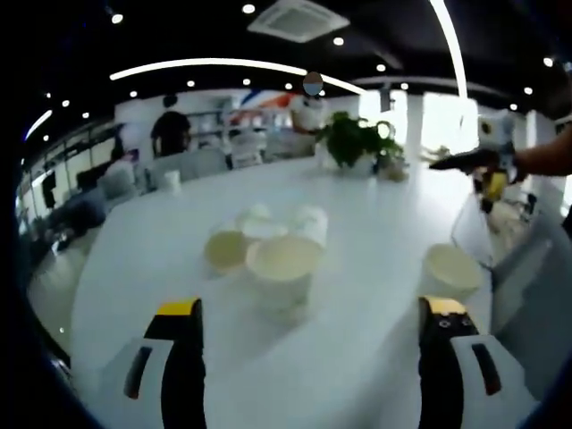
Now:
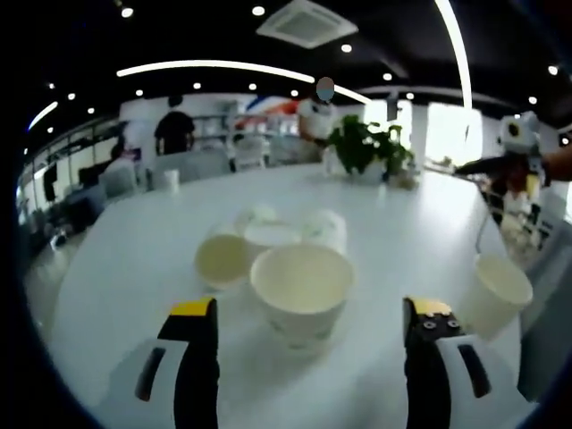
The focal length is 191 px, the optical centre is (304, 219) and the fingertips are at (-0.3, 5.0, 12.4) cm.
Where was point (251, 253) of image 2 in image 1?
[247, 245]
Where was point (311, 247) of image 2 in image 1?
[294, 238]
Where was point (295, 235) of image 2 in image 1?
[283, 229]
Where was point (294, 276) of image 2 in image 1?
[278, 261]
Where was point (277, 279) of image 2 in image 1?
[266, 265]
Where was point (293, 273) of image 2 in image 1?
[277, 258]
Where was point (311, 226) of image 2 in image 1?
[295, 221]
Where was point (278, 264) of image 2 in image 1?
[267, 253]
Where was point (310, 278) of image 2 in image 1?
[290, 262]
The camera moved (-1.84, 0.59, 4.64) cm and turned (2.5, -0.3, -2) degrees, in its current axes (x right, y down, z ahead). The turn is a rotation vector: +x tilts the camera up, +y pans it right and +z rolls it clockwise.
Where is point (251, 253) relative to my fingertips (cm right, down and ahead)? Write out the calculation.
In image 1: (247, 245)
Lens distortion: small
Without the rotation = (247, 245) rotated by (-2.5, 0.3, 2) degrees = (247, 251)
Parallax in x = 247 - 251 = -4 px, too small to triangulate
Depth by eye ≈ 17.7 cm
Right of the camera ≈ -5.1 cm
Down from the camera ≈ 3.2 cm
From the fingertips = (right, down, depth) - fingertips = (-5.1, 3.2, 17.7) - (-0.3, 5.0, 12.4) = (-4.8, -1.8, 5.3) cm
Between the fingers? no
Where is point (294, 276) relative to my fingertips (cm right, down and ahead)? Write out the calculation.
In image 1: (278, 261)
Lens distortion: small
Without the rotation = (278, 261) rotated by (-2.5, 0.3, 2) degrees = (277, 269)
Parallax in x = 277 - 294 = -17 px
Pixels from centre = 277 - 304 = -27 px
Depth = (focal length · move right - pixels from centre · move ahead) / parallax = (191 · (-1.84) - (-27) · 4.64) / (-17) = (-351.44 - (-125.28)) / (-17) = -226.16 / (-17) = 13.3 cm
Right of the camera = (x - centre x) · depth / focal length = (294 - 304) · 13.3 / 191 = -0.7 cm
Down from the camera = (y - centre y) · depth / focal length = (276 - 219) · 13.3 / 191 = 4.0 cm
From the fingertips = (right, down, depth) - fingertips = (-0.7, 4.0, 13.3) - (-0.3, 5.0, 12.4) = (-0.4, -1.0, 0.9) cm
Between the fingers? maybe
